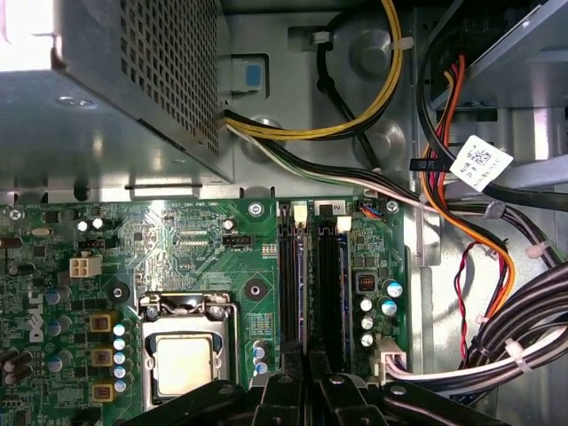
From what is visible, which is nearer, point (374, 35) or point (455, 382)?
point (455, 382)

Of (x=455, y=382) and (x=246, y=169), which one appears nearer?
(x=455, y=382)

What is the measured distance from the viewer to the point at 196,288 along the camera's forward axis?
18.9 cm

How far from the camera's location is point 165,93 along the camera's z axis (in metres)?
0.09

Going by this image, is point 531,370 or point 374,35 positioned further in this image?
point 374,35

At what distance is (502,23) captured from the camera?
0.12m

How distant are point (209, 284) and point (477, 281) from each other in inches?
6.01

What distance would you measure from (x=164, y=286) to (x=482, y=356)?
0.15m

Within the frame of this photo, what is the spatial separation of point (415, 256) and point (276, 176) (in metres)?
0.09

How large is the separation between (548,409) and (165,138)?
250 millimetres

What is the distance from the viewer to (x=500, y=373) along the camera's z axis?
0.402 feet

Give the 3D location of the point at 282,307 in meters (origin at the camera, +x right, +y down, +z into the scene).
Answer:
(0.000, 0.046, 0.181)

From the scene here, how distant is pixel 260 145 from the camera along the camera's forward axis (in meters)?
0.18

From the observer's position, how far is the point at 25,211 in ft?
0.63

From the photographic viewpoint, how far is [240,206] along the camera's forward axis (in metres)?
0.19

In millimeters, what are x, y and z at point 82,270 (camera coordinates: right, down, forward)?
(-103, 28, 180)

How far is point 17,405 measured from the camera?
19.0cm
